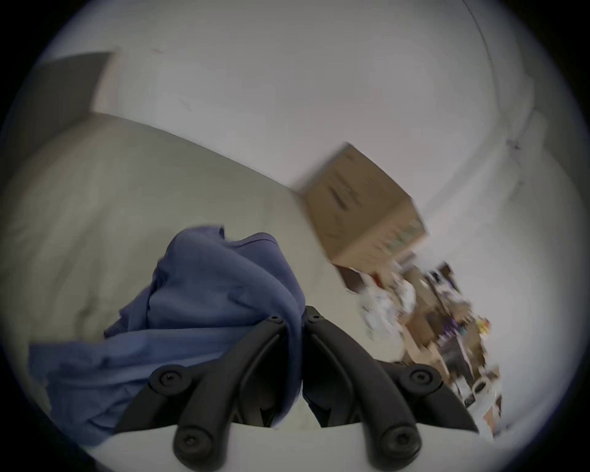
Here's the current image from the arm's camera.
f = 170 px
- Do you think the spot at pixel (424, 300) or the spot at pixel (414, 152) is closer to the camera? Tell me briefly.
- Pretty sure it's the spot at pixel (414, 152).
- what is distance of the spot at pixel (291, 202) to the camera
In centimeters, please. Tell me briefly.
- That's 106.6 centimeters.
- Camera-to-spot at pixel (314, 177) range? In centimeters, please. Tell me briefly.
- 109.3 centimeters from the camera.
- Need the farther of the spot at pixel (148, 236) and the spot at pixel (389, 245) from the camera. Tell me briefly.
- My answer is the spot at pixel (389, 245).
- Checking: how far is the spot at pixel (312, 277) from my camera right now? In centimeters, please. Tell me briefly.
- The depth is 69.8 centimeters.
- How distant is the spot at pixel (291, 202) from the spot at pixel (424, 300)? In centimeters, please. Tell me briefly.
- Close to 152.1 centimeters.
